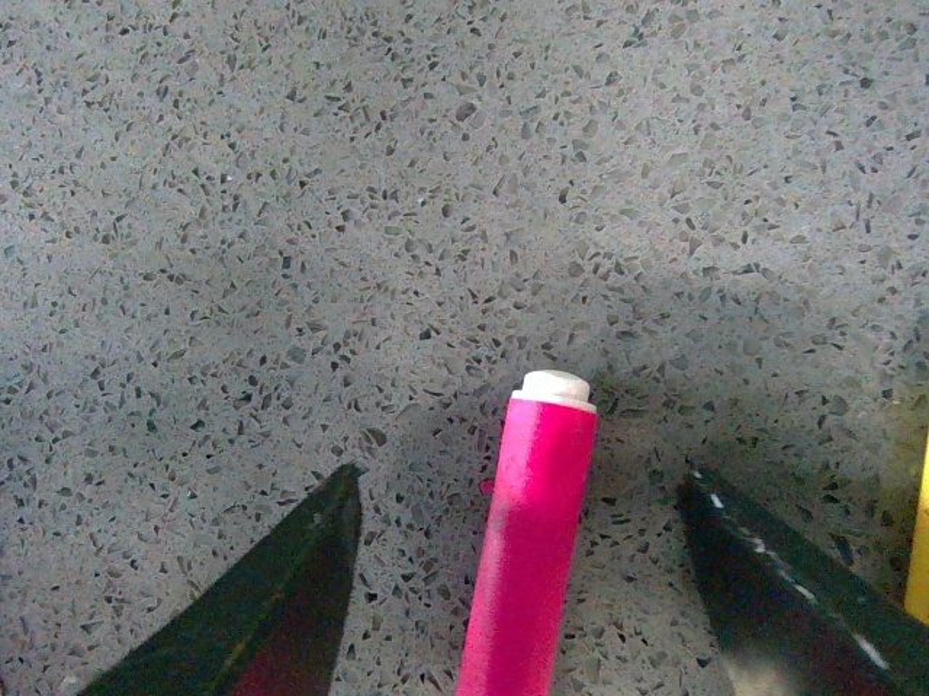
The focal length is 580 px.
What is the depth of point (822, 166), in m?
0.108
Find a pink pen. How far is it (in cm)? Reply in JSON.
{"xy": [511, 644], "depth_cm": 8.7}
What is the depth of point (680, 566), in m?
0.102
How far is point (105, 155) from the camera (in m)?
0.130
